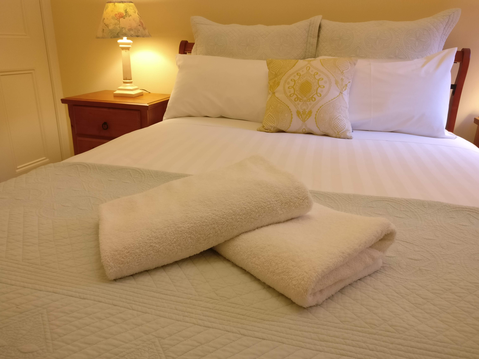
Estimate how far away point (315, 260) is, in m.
0.792
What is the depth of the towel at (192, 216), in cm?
83.5
